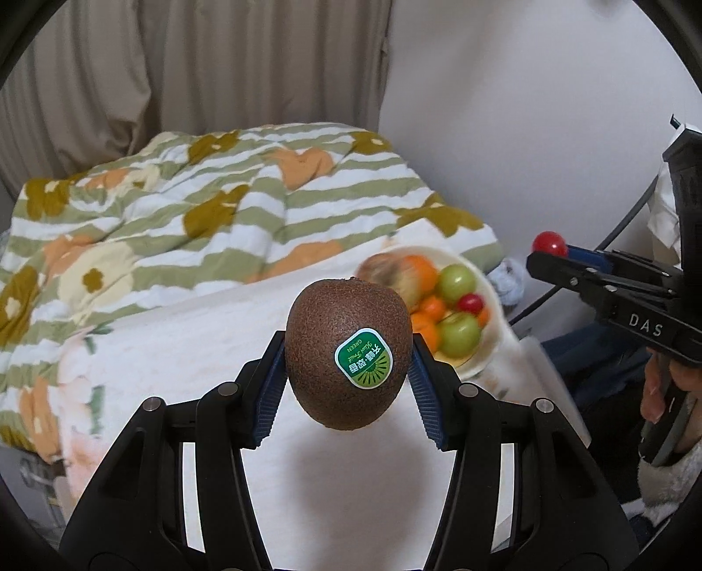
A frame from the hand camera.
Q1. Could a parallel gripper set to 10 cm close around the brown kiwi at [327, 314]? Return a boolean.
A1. True

